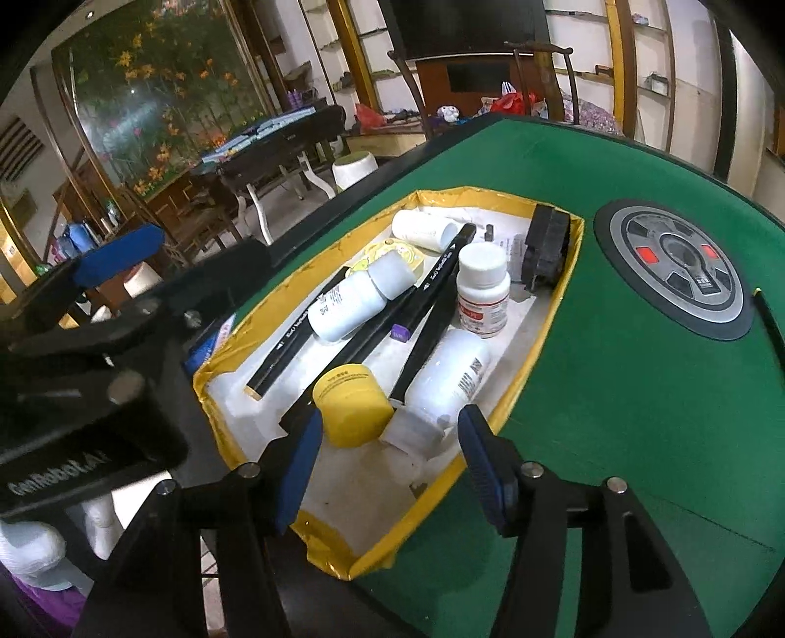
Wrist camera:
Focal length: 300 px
The white bottle near column 363, row 293 — how wide is it in reality, in mm? Just the number. 33
Tell me how far into the scene the white bottle near column 363, row 293 sits, measured from the camera. I need it in mm. Just the number. 205
Let me know the length of the white bottle near column 363, row 293. I need it in mm. Just the number. 82
